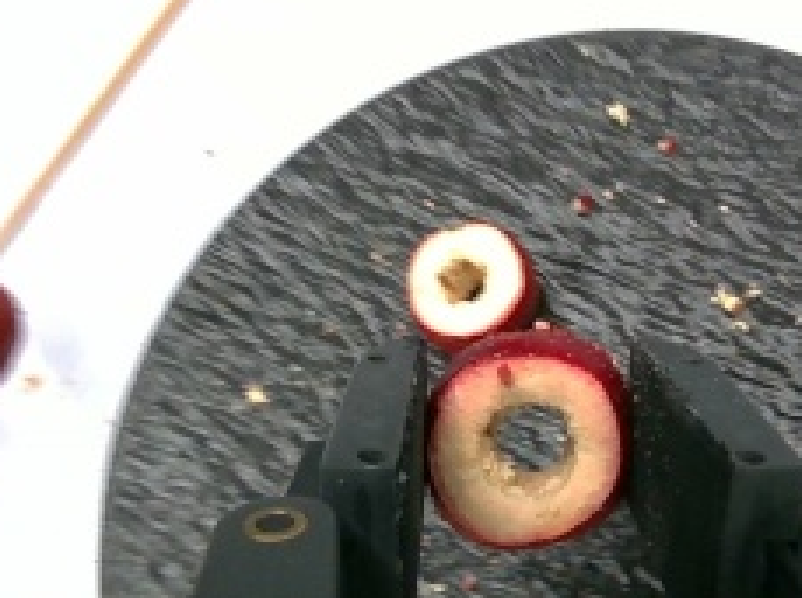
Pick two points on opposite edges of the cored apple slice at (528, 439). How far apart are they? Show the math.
Real size: about 2.8 cm
Opposite edges: (528, 330), (528, 543)
Size in pixels = 543 - 330 = 213 px
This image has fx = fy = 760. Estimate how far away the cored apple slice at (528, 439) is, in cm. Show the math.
Depth = focal length * real size / size in pixels = 760 * 2.8 / 213 = 10.0 cm
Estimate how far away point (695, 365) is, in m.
0.092
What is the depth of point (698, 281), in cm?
16.4
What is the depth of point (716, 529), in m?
0.075
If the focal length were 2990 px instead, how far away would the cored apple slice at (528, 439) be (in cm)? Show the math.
Depth = focal length * real size / size in pixels = 2990 * 2.8 / 213 = 39.3 cm
